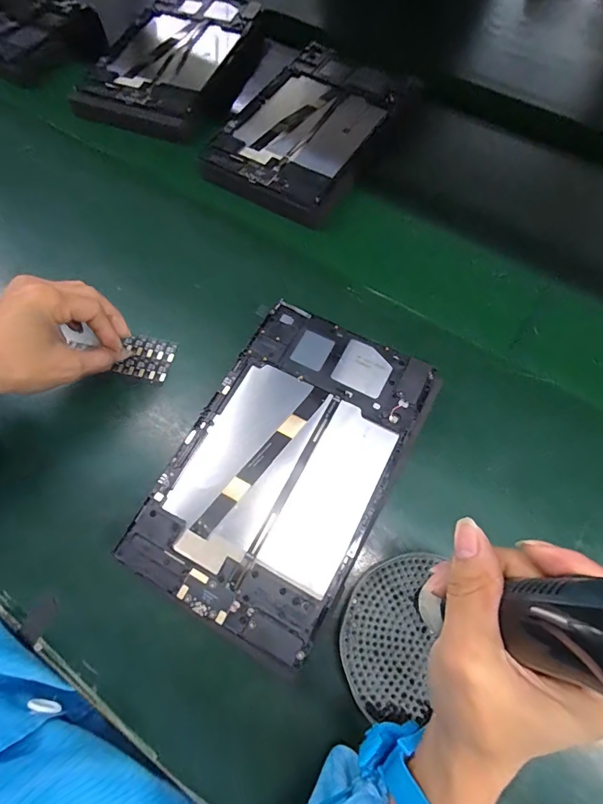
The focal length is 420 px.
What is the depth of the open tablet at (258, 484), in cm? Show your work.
Edges: (373, 341), (207, 622)
Physical span: about 24.7 cm
Apparent span = sqrt((373 - 207)^2 + (622 - 341)^2) = 326 px
Depth = focal length * physical span / apparent span = 420 * 24.7 / 326 = 31.8 cm
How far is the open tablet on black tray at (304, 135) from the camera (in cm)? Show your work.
Edges: (333, 51), (238, 196)
Physical span: about 19.4 cm
Apparent span = sqrt((333 - 238)^2 + (196 - 51)^2) = 173 px
Depth = focal length * physical span / apparent span = 420 * 19.4 / 173 = 47.1 cm
